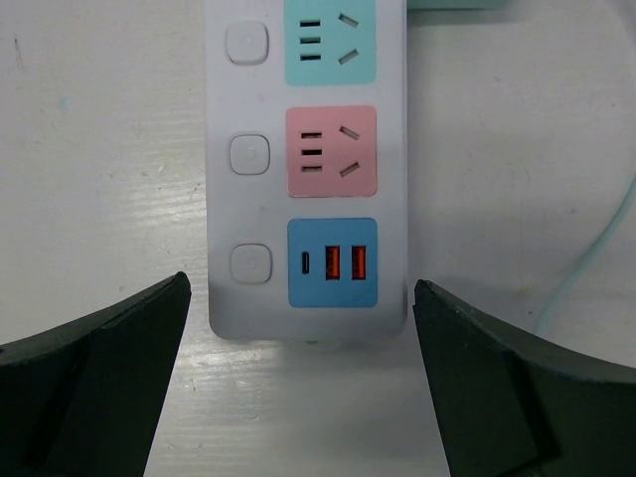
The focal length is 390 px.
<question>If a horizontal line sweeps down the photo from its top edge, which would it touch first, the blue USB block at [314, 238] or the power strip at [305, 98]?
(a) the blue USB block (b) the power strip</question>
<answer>(b) the power strip</answer>
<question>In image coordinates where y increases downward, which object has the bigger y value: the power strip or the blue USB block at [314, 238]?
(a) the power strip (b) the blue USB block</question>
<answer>(b) the blue USB block</answer>
